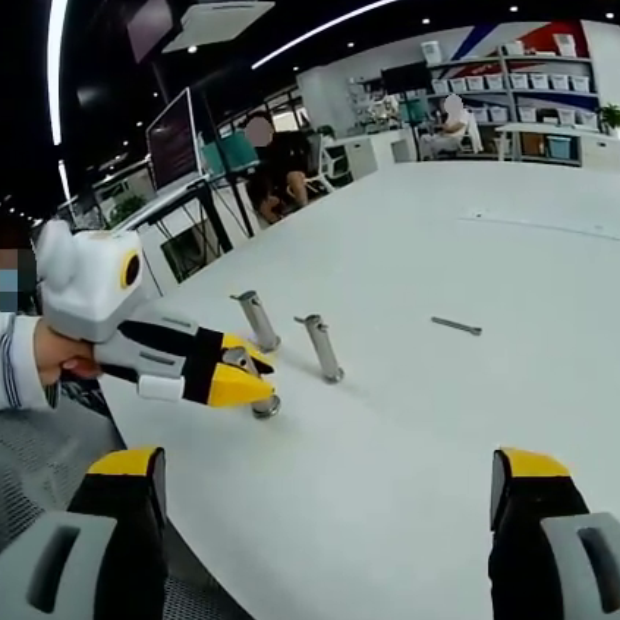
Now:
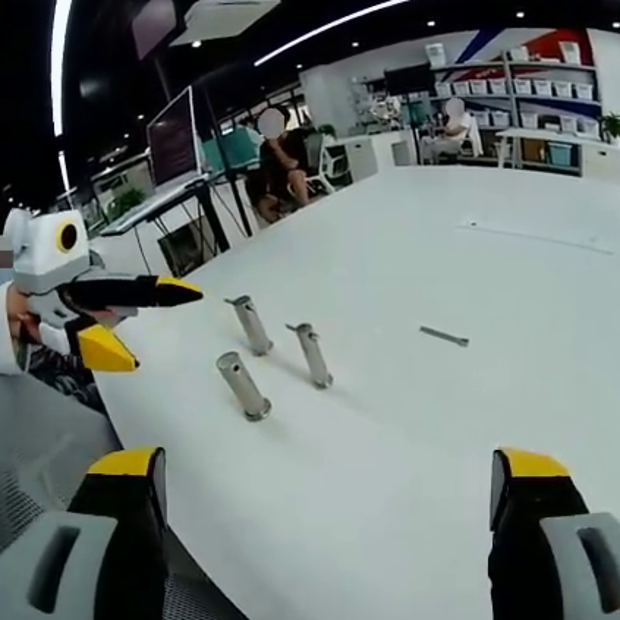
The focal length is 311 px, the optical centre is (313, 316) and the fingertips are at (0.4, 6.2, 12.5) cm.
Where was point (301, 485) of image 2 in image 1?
[313, 482]
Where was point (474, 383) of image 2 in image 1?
[486, 372]
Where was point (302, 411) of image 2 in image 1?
[312, 406]
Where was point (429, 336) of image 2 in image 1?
[441, 326]
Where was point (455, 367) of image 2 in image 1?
[464, 357]
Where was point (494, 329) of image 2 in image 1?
[502, 318]
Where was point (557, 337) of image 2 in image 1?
[567, 324]
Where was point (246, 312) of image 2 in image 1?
[253, 308]
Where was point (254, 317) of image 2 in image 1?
[260, 312]
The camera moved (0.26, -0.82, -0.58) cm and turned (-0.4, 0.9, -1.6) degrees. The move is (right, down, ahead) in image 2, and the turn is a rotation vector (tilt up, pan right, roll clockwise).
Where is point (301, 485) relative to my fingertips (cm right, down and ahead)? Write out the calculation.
Match in image 1: (313, 482)
Lens distortion: too large to triangulate
Depth by eye ~ 19.5 cm
Right of the camera ~ -0.9 cm
Down from the camera ~ 11.9 cm
From the fingertips = (right, down, depth) - fingertips = (-0.9, 11.9, 19.5) - (0.4, 6.2, 12.5) = (-1.3, 5.7, 7.0) cm
Between the fingers? no
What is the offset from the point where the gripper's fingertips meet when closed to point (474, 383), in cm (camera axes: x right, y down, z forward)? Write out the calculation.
Match in image 1: (486, 372)
Lens distortion: too large to triangulate
Depth by eye ~ 22.6 cm
Right of the camera ~ 13.1 cm
Down from the camera ~ 5.5 cm
From the fingertips = (right, down, depth) - fingertips = (13.1, 5.5, 22.6) - (0.4, 6.2, 12.5) = (12.7, -0.7, 10.1) cm
Between the fingers? no
